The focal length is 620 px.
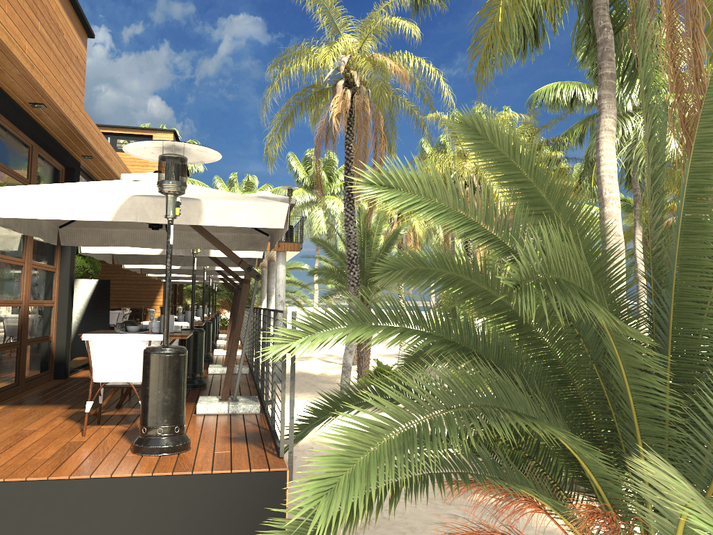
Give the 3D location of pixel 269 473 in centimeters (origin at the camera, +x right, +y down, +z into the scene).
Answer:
(-55, 137, 389)

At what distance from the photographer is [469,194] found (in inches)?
148

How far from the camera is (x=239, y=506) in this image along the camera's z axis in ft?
12.6

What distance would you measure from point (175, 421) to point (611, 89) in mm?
9988

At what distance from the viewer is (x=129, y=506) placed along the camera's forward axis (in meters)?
3.71

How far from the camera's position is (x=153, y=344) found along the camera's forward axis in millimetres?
4978

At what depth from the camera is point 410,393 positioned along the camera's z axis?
9.62 ft

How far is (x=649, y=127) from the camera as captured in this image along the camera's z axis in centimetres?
381

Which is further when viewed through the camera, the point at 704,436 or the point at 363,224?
the point at 363,224

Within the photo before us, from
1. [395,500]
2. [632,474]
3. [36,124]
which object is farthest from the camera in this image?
[36,124]

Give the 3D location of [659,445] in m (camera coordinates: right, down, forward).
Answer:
(1.74, 1.09, 3.54)

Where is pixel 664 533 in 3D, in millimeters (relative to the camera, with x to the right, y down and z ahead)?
(1717, 1550, 3440)

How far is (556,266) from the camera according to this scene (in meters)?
2.63

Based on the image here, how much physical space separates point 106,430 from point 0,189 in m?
2.06

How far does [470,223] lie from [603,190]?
26.5ft

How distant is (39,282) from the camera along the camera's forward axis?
7.49m

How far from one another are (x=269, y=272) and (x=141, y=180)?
22.4m

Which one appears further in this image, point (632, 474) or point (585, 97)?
point (585, 97)

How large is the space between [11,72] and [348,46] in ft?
48.1

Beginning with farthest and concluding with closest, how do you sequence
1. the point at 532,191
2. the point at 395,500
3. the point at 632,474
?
1. the point at 532,191
2. the point at 632,474
3. the point at 395,500

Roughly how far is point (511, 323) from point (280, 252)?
18678mm

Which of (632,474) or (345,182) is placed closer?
(632,474)

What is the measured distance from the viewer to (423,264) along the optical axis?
5304mm
